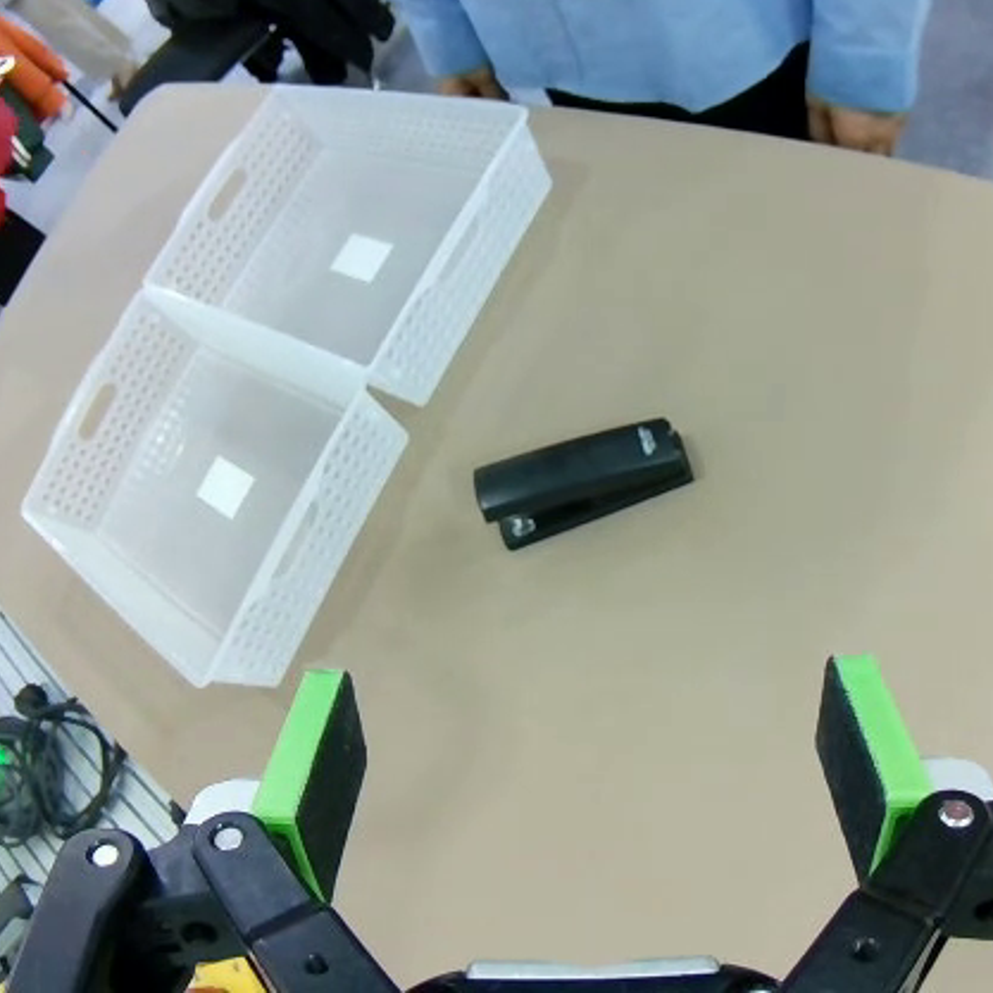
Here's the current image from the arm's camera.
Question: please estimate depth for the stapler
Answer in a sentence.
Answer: In camera coordinates, the stapler has a depth of 463 mm.

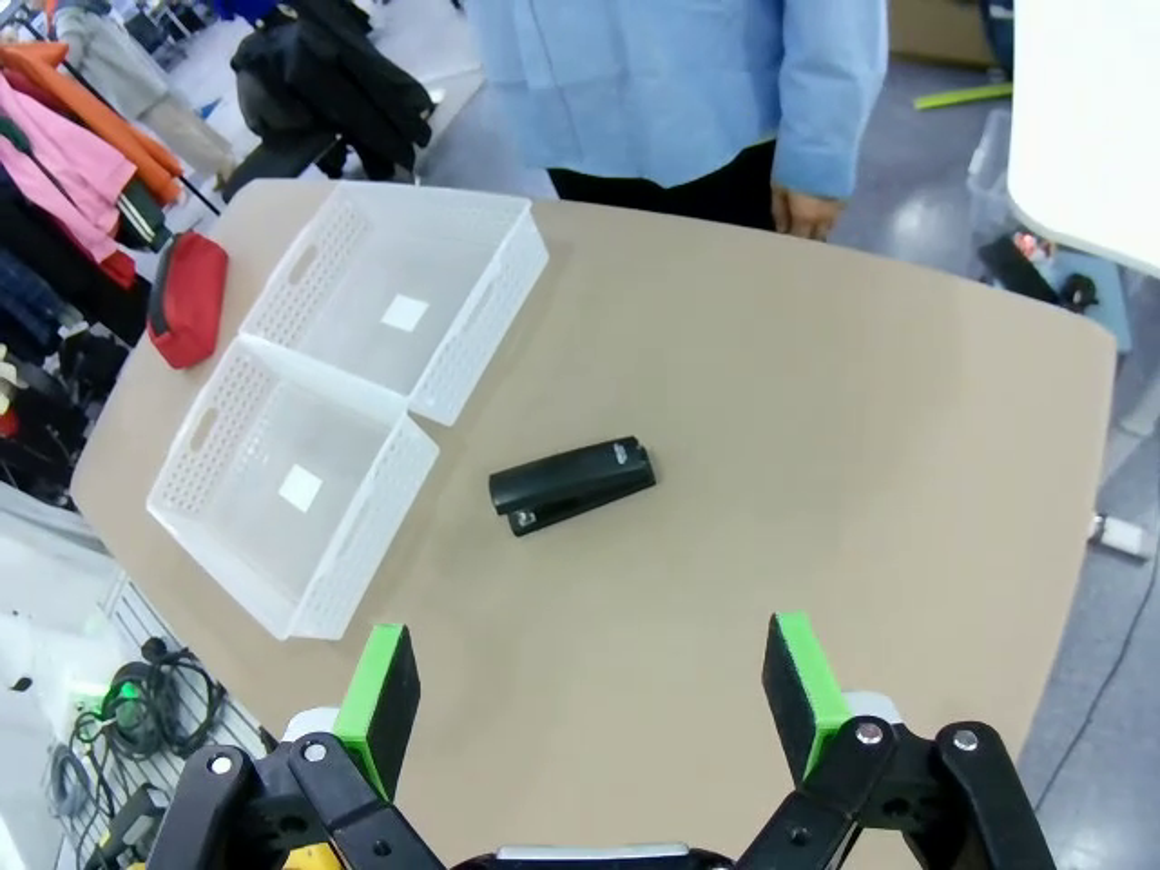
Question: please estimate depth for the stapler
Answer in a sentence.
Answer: In camera coordinates, the stapler has a depth of 464 mm.

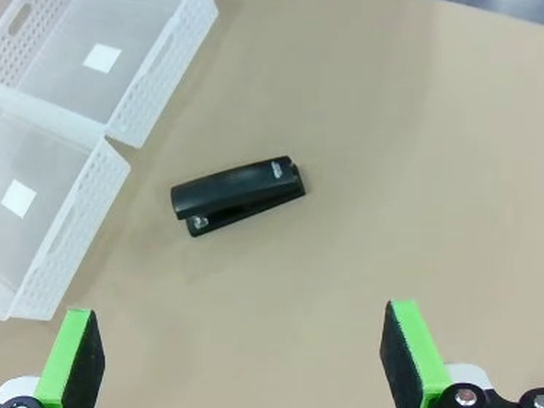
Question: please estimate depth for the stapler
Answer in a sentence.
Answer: In camera coordinates, the stapler has a depth of 464 mm.

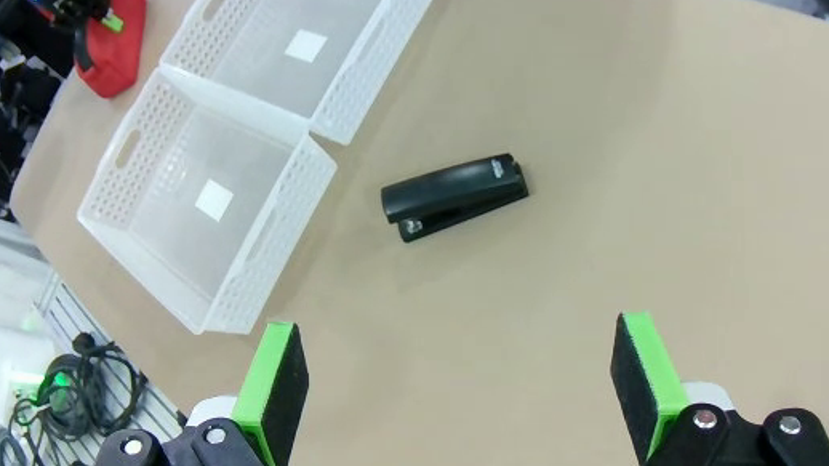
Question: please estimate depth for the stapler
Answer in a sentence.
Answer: In camera coordinates, the stapler has a depth of 464 mm.

